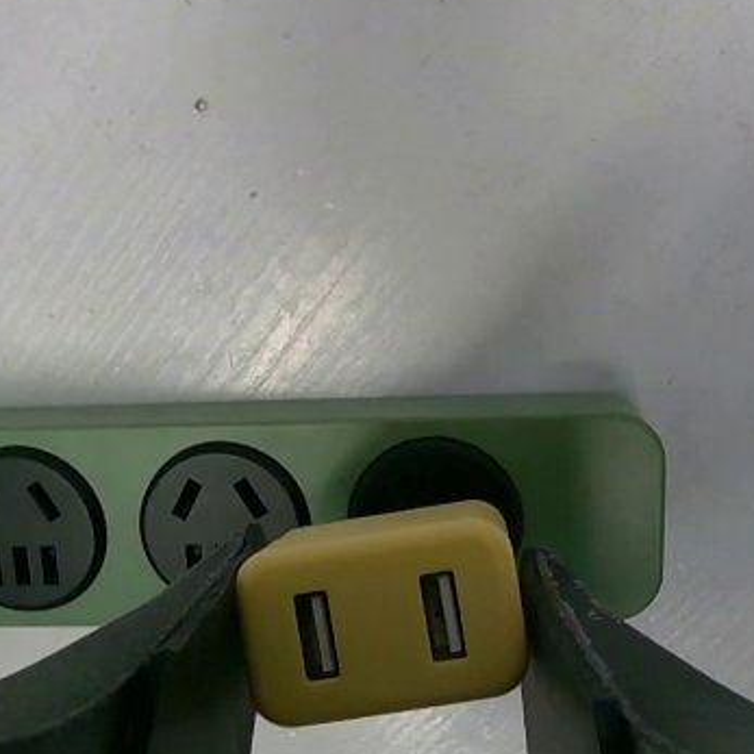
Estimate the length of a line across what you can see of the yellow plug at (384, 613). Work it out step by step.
Physical span ≈ 3.8 cm
Endpoints: (244, 636), (517, 593)
Apparent span = √((517 - 244)² + (636 - 593)²) = 276 px
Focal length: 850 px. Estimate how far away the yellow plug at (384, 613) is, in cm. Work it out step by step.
Distance = focal length · physical span / apparent span = 850 · 3.8 / 276 = 11.7 cm
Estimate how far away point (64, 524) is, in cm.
17.7
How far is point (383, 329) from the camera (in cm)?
19.8
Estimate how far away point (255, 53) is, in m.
0.19
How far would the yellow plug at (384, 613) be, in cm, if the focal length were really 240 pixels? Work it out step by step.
Distance = focal length · physical span / apparent span = 240 · 3.8 / 276 = 3.3 cm
